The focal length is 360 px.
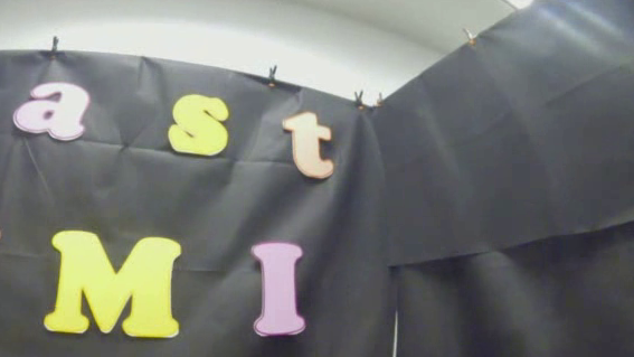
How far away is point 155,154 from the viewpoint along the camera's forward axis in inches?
39.33

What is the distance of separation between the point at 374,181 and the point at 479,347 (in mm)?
722

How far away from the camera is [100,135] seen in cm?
93.4

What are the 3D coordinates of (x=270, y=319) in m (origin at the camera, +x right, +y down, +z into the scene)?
(-0.114, 0.435, 0.905)

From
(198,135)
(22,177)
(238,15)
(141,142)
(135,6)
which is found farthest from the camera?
(238,15)

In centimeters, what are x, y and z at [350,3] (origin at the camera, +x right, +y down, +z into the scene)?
(34.0, -136.3, 216.9)

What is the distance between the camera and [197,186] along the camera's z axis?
3.348 ft

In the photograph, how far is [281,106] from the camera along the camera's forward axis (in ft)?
4.334

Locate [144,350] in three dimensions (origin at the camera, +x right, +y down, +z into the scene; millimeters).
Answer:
(-410, 488, 718)

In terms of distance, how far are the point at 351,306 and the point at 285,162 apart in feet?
1.838

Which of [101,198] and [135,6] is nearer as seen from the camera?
[101,198]

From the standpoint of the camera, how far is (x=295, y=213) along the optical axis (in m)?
1.119

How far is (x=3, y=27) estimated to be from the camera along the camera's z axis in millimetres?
1008

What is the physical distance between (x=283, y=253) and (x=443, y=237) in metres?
0.480

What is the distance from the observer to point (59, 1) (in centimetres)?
124.4

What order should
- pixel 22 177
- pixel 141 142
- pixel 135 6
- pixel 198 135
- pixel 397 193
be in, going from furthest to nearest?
pixel 135 6 → pixel 397 193 → pixel 198 135 → pixel 141 142 → pixel 22 177

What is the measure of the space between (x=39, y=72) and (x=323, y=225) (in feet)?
3.715

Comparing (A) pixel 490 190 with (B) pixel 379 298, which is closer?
(A) pixel 490 190

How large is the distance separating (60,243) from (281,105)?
92.6 centimetres

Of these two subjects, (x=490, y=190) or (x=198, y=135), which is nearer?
(x=490, y=190)

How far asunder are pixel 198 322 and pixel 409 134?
3.153 feet

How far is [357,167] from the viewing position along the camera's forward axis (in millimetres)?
1288

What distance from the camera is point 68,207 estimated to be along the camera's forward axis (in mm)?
799
